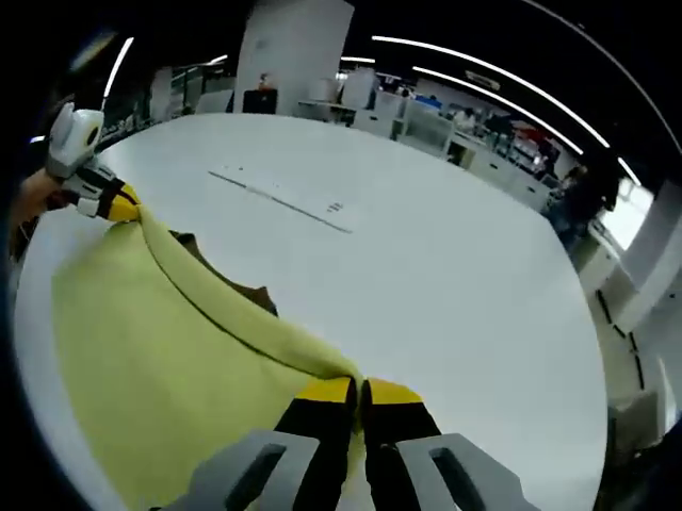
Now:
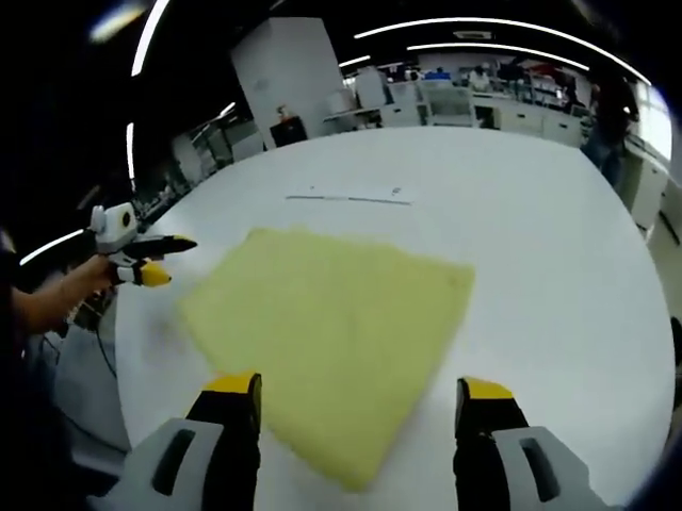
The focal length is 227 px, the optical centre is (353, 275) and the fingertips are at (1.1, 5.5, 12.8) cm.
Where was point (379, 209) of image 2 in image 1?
[301, 226]
